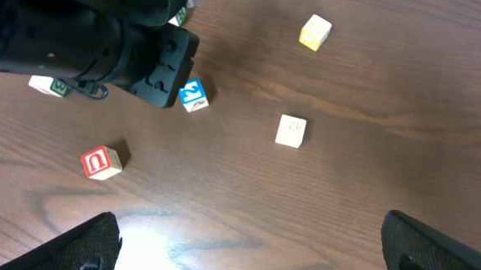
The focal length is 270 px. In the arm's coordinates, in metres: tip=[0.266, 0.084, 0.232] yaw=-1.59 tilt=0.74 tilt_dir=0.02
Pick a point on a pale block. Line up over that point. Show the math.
Pale block: at (292, 126)
Going straight down, the gripper lands at: (253, 223)
Error right in the image ≈ 0.046 m
Error up in the image ≈ 0.112 m
Image right, in the arm's axes = (cos(yaw), sin(yaw)) = (cos(-1.59), sin(-1.59)) = (-0.019, -1.000)
Image up, in the arm's axes = (-sin(yaw), cos(yaw)) = (1.000, -0.019)
Move = error right * image right + error up * image up = 0.046 * (-0.019, -1.000) + 0.112 * (1.000, -0.019) = (0.111, -0.048) m
Goal = tip + move = (0.266, 0.084) + (0.111, -0.048) = (0.377, 0.036) m
Length of the move = sqrt(0.111^2 + (-0.048)^2) = 0.121 m
Lined up before moving (within 0.02 m)? 0.121 >= 0.02, so no
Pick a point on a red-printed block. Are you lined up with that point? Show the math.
Red-printed block: at (101, 163)
Going straight down, the gripper lands at: (253, 223)
Error right in the image ≈ -0.181 m
Error up in the image ≈ 0.066 m
Image right, in the arm's axes = (cos(yaw), sin(yaw)) = (cos(-1.59), sin(-1.59)) = (-0.019, -1.000)
Image up, in the arm's axes = (-sin(yaw), cos(yaw)) = (1.000, -0.019)
Move = error right * image right + error up * image up = -0.181 * (-0.019, -1.000) + 0.066 * (1.000, -0.019) = (0.069, 0.180) m
Goal = tip + move = (0.266, 0.084) + (0.069, 0.180) = (0.335, 0.264) m
Length of the move = sqrt(0.069^2 + 0.180^2) = 0.193 m
Lined up (within 0.02 m)? 0.193 >= 0.02, so no
